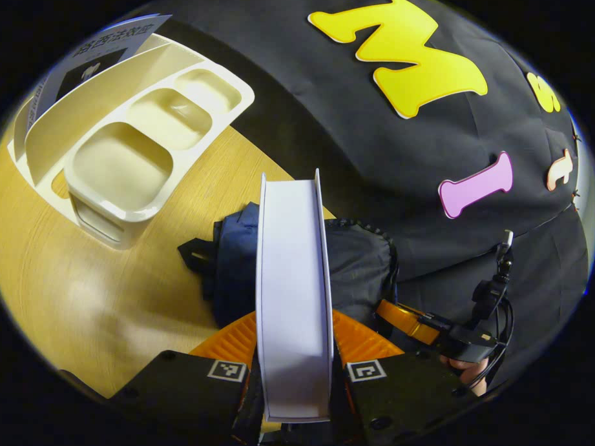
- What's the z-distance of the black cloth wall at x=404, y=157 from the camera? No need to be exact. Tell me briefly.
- Estimated at 45 cm.
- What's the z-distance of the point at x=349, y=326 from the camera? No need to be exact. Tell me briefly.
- Estimated at 11 cm.
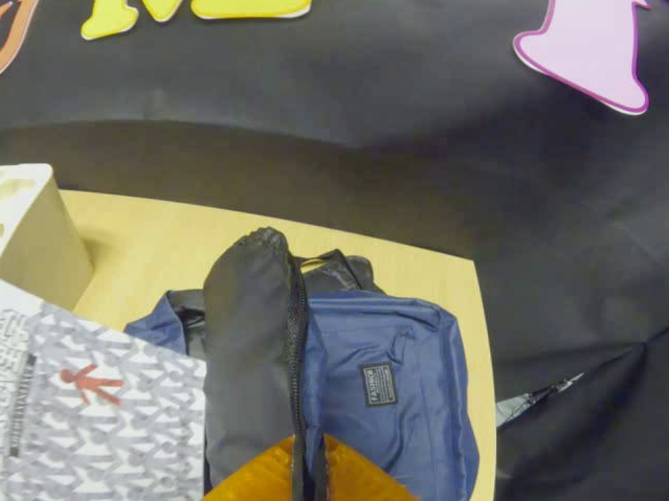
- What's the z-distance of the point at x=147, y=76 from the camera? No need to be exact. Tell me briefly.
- Estimated at 38 cm.
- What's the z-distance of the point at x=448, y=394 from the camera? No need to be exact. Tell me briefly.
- Estimated at 30 cm.
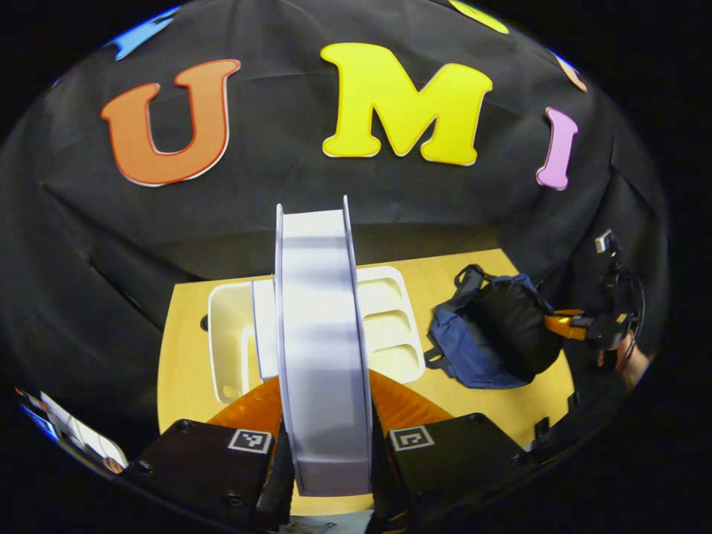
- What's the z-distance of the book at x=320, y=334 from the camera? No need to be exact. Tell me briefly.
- Estimated at 11 cm.
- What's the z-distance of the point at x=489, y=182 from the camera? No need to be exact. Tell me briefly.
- Estimated at 50 cm.
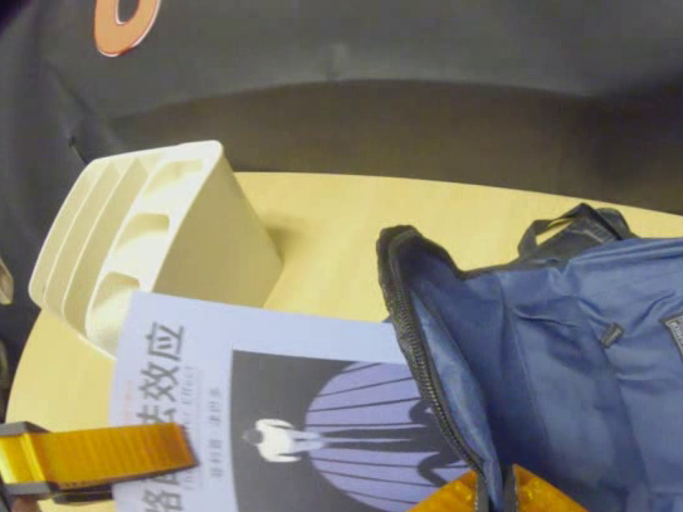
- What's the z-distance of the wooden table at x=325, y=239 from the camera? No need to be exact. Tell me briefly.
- Estimated at 57 cm.
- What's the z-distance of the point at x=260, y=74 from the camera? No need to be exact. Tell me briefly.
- Estimated at 54 cm.
